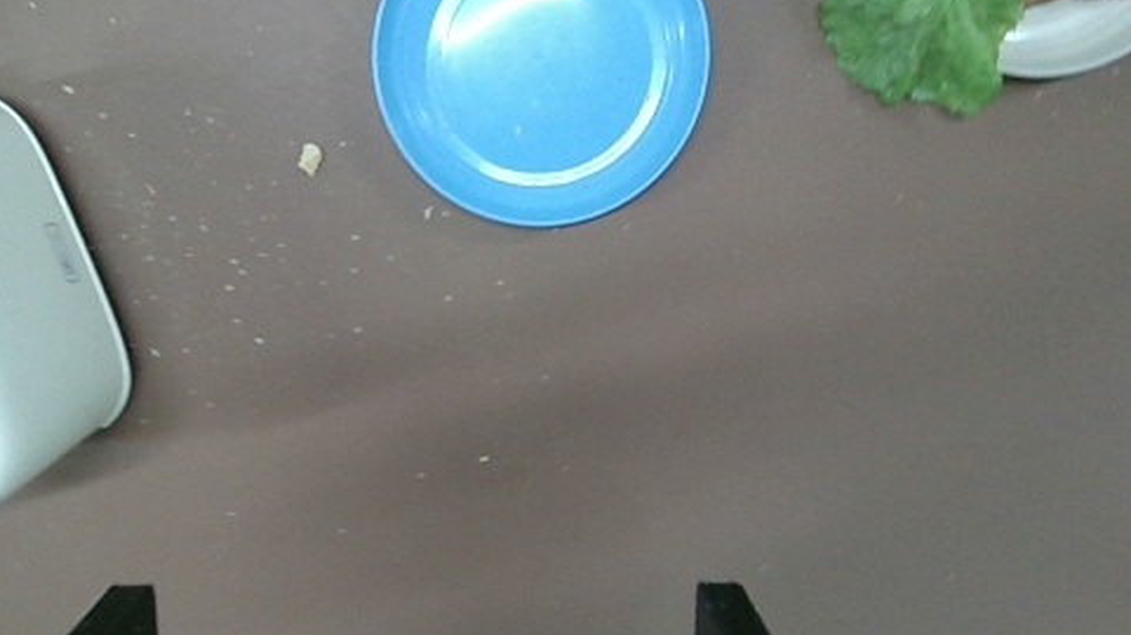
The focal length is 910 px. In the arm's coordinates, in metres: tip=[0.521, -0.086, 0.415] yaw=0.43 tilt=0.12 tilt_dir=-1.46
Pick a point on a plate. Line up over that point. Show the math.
Plate: pixel (539, 24)
Going straight down, the gripper lands at: (495, 222)
Offset right in the picture: about 0.029 m
Offset up in the picture: about 0.121 m
Picture right, in the arm's axes = (cos(yaw), sin(yaw)) = (cos(0.43), sin(0.43)) = (0.909, 0.417)
Picture up, in the arm's axes = (-sin(yaw), cos(yaw)) = (-0.417, 0.909)
Move = offset right * picture right + offset up * picture up = 0.029 * (0.909, 0.417) + 0.121 * (-0.417, 0.909) = (-0.024, 0.122) m
New position = tip + move = (0.521, -0.086) + (-0.024, 0.122) = (0.497, 0.036) m
Distance to move = sqrt((-0.024)^2 + 0.122^2) = 0.124 m
Already lined up (within 0.02 m)? 0.124 >= 0.02, so no
